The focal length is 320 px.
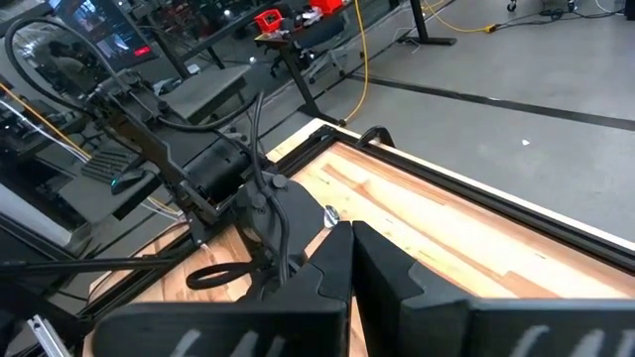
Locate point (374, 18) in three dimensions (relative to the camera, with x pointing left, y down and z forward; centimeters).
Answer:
(-74.8, -237.8, 474.1)

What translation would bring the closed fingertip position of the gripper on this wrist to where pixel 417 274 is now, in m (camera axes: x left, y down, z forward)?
(-0.010, 0.002, -0.040)

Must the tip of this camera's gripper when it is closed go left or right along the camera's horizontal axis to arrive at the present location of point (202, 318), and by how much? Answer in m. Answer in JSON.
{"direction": "left", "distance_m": 0.024}

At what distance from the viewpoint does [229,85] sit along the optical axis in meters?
1.288

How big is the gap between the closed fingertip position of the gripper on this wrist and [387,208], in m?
0.504

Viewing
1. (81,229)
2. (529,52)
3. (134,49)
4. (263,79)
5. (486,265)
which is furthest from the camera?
(263,79)

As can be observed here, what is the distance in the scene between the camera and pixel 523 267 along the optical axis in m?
0.422

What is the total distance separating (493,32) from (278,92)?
2.451m

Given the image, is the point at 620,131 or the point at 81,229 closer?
the point at 620,131

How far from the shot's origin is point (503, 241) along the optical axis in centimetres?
45.8

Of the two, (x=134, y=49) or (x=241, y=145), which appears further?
(x=134, y=49)

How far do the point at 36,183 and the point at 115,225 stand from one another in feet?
3.329

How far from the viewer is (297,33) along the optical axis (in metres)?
2.528

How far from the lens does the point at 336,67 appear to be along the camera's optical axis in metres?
3.877

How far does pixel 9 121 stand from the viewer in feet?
9.831

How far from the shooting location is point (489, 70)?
2.562 metres

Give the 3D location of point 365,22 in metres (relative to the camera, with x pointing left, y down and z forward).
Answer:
(-0.606, -2.281, 4.666)

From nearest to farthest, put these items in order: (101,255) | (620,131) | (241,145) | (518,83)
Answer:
1. (241,145)
2. (620,131)
3. (518,83)
4. (101,255)

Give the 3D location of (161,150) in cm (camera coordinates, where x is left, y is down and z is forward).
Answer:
(17.5, -3.2, 34.6)

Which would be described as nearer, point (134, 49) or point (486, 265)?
point (486, 265)

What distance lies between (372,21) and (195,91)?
13.318 feet

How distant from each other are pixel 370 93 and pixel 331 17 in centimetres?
82.3

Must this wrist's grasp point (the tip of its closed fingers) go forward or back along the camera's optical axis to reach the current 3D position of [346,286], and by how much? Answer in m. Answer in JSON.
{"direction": "back", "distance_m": 0.044}

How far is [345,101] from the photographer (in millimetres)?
3203

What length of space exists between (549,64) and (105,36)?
2694mm

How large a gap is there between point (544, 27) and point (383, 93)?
1.439 m

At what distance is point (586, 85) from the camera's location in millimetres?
1978
